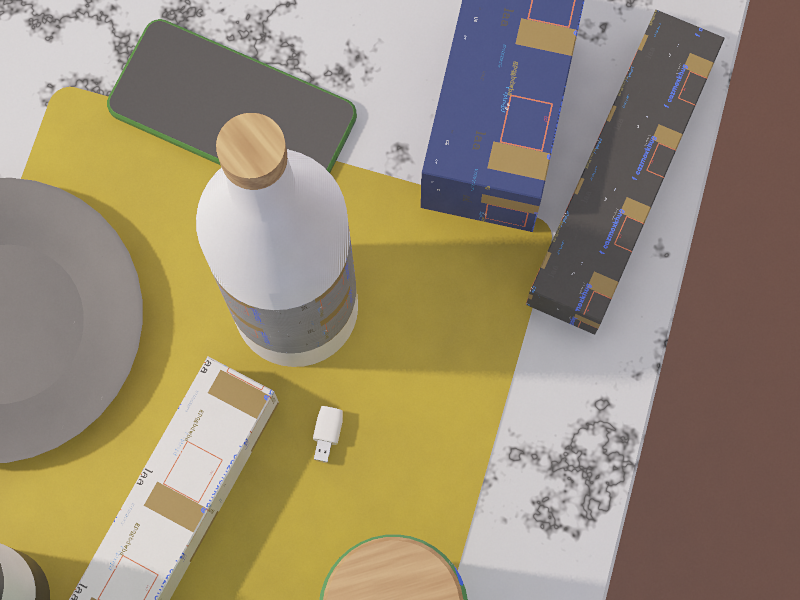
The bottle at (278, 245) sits 796 mm from the camera.
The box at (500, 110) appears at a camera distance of 969 mm.
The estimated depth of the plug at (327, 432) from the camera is 983 mm.
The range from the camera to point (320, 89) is 1040 mm.
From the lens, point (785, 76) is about 1929 mm away.
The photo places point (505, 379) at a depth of 1004 mm.
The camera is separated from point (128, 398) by 1002 mm.
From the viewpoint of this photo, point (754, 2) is 1951 mm away.
